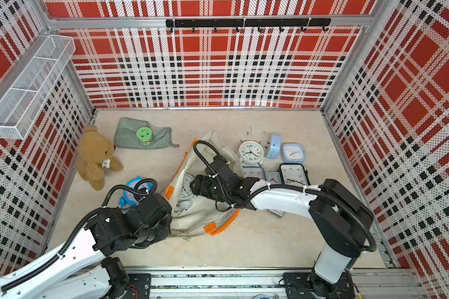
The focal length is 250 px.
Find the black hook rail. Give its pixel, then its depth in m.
(304, 23), 0.895 m
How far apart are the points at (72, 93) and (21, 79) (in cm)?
38.5
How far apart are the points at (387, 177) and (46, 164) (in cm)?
123.3
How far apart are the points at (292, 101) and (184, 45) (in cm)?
61.3
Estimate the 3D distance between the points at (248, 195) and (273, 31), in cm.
66.9
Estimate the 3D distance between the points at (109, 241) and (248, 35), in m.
0.86
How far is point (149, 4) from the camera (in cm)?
87.8
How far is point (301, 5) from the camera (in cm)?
88.6
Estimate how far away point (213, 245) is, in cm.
83.6
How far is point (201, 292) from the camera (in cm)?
74.2
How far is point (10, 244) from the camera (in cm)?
74.1
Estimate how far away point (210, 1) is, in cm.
87.5
